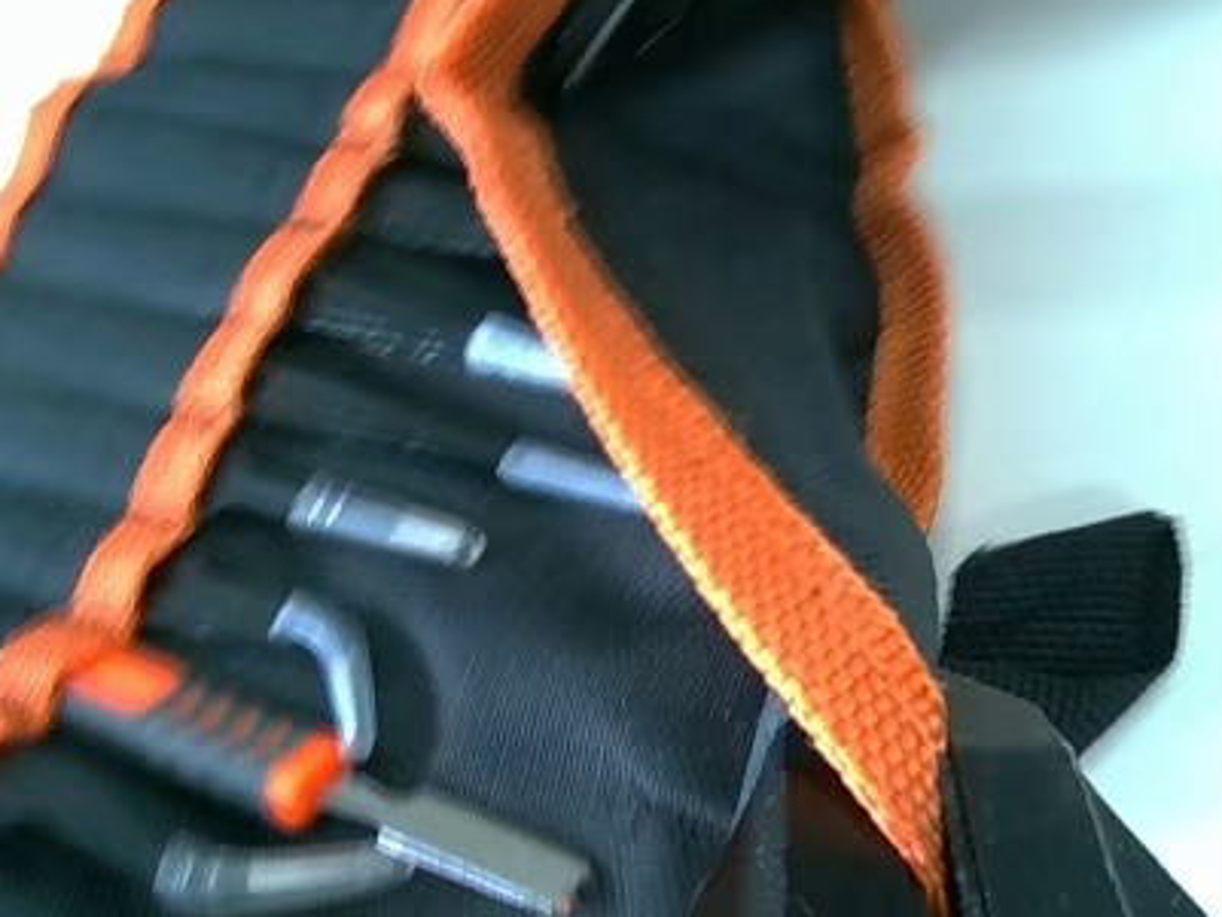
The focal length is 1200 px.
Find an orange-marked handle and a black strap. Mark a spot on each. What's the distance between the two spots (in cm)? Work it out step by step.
Orange-marked handle: pixel (187, 729), depth ≈ 13.9 cm
Black strap: pixel (1055, 619), depth ≈ 12.4 cm
Gap across the image ≈ 9.8 cm
Depth gap = 13.9 - 12.4 = 1.5 cm
Distance = √(gap across the image² + depth gap²) = √(9.8² + 1.5²) = 9.9 cm
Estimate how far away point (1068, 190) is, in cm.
15.3
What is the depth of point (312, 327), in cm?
15.9
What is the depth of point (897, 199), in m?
0.149
